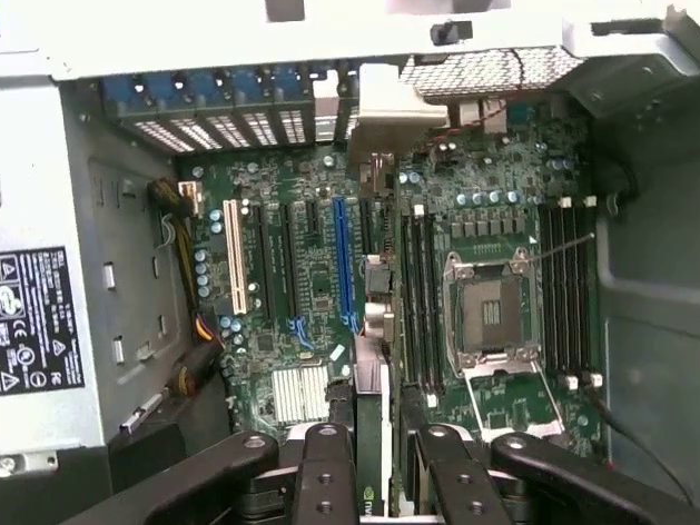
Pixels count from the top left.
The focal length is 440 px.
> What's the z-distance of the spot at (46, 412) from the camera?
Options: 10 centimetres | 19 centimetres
19 centimetres
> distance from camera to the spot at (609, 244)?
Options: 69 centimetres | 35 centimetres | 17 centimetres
35 centimetres
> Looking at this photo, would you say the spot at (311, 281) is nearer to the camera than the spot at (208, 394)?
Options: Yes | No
No
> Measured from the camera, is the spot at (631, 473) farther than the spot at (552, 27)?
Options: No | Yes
Yes
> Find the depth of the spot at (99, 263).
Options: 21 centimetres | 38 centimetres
21 centimetres
